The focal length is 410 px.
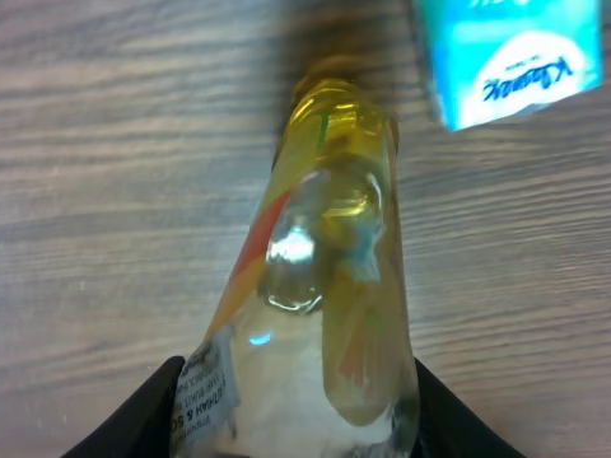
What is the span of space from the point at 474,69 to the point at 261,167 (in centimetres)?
9.4

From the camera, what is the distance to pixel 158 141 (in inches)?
7.17

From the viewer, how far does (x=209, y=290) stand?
0.230 meters

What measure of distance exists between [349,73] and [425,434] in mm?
134

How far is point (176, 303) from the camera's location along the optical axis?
0.236m

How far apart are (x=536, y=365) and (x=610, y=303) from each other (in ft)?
0.191

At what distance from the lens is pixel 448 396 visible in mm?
74

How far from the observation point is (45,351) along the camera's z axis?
0.266m

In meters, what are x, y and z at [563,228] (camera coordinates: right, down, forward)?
(0.124, 0.000, 0.197)

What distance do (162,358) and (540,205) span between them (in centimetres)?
23.4

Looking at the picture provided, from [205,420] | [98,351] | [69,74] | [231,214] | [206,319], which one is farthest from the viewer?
[98,351]

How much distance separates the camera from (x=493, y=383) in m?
0.264

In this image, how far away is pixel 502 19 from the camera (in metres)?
0.128

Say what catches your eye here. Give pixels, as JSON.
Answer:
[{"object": "bottle", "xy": [330, 255]}]

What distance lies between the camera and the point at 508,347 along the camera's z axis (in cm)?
24.5

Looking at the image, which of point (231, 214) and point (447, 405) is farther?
point (231, 214)

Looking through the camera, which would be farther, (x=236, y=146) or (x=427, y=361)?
(x=427, y=361)

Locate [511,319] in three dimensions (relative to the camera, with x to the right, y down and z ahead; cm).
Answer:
(11.6, 5.2, 23.2)
